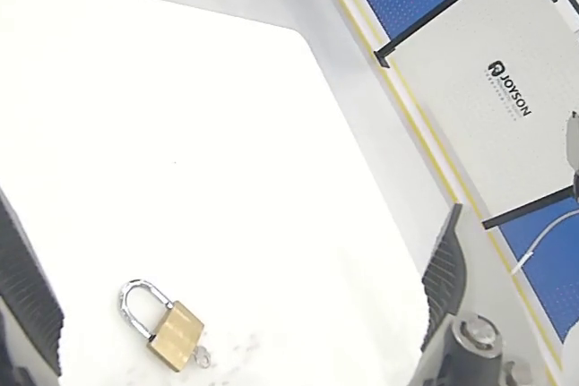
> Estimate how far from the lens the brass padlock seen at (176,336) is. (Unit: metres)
Somewhere near 0.342m.
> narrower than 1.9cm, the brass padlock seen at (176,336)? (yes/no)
No.
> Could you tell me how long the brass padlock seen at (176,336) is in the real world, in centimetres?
I make the brass padlock seen at (176,336) about 9.8cm.
